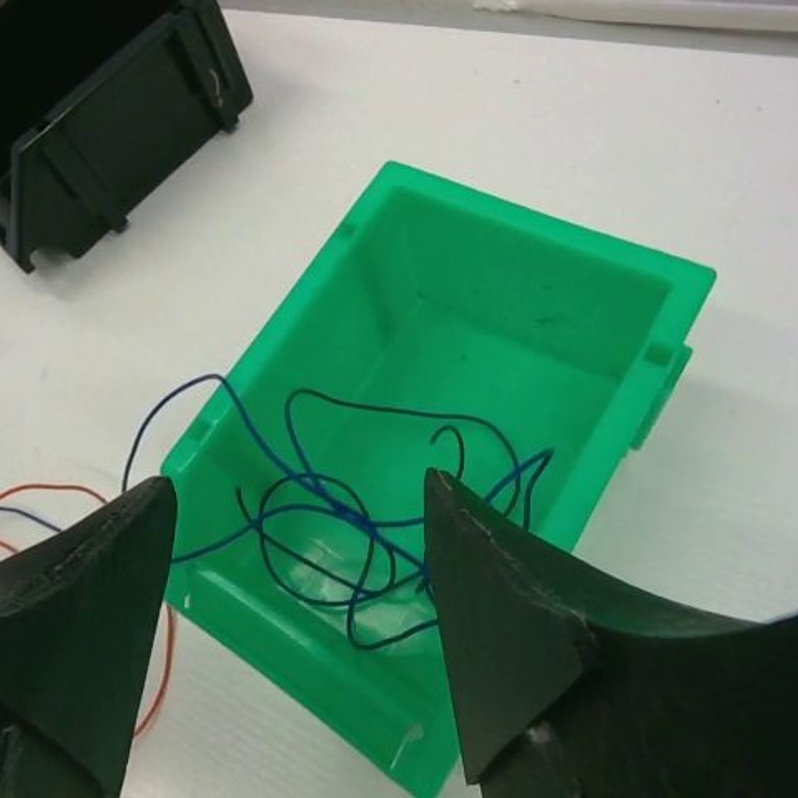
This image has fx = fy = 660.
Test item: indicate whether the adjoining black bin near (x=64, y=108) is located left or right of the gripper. Left
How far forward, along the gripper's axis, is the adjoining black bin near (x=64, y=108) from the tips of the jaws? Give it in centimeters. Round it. 23 cm
